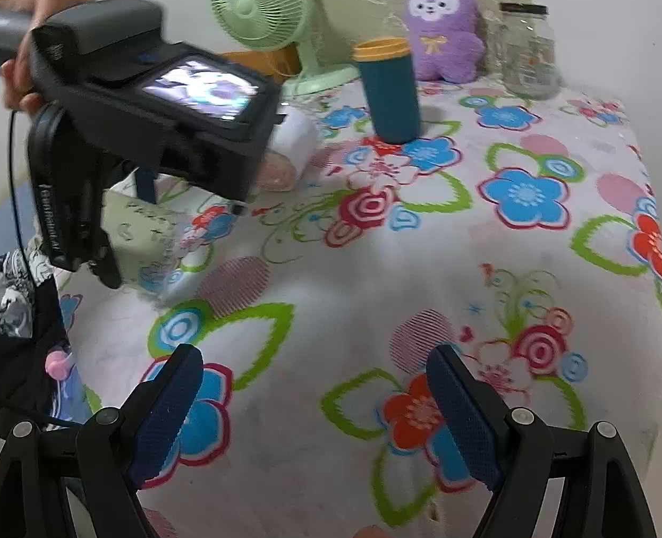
(1) What distance separates the purple plush toy at (443, 26) from the camera? In millimeters, please. Tell me briefly.
Solution: That's 392 millimeters.
(2) Find the green fan and give the pixel.
Solution: (262, 6)
